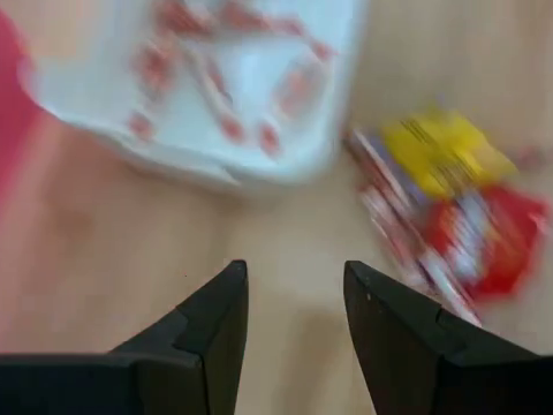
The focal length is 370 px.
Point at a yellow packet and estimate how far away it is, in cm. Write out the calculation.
Position in the image: (440, 149)
Opposite edges: (415, 183), (473, 125)
Size in the image = √((473 - 415)² + (183 - 125)²) = 82 px
Physical size ≈ 5.2 cm
Distance from the camera = focal length × physical size / size in the image = 370 × 5.2 / 82 = 23.5 cm
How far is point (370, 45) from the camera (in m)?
0.270
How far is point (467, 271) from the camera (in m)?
0.230
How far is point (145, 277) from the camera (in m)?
0.228
